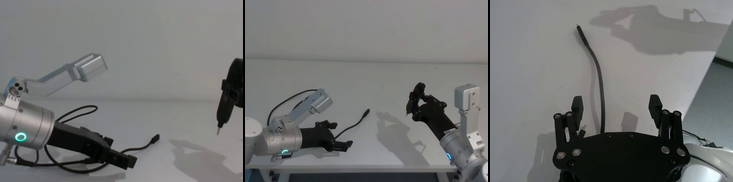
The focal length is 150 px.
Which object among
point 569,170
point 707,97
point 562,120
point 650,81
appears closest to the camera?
point 569,170

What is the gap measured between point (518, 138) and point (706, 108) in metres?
1.04

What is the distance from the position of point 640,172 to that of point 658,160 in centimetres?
1.5

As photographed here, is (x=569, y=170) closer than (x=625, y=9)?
Yes

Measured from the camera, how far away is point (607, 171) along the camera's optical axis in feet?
0.30

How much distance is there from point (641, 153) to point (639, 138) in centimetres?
1.3

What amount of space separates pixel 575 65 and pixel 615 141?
173 mm

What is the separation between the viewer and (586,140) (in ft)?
0.36

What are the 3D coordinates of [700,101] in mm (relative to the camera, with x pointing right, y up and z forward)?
(584, -64, 965)

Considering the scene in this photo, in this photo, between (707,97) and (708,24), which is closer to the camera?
(708,24)

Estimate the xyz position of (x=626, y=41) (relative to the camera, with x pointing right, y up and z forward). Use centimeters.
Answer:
(2.6, 8.8, 26.3)

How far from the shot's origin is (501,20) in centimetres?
28.9

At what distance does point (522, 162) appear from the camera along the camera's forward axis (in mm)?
201

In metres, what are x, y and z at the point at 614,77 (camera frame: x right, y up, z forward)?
(0.005, 0.023, 0.239)

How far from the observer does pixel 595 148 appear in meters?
0.10

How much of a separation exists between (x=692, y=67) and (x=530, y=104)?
267 millimetres

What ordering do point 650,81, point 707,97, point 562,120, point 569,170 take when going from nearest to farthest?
point 569,170 < point 562,120 < point 650,81 < point 707,97

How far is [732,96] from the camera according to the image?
0.97 meters

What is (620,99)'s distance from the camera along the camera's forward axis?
0.23m

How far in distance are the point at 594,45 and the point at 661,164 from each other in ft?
0.72

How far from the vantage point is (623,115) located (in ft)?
0.71

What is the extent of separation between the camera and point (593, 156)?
100 millimetres
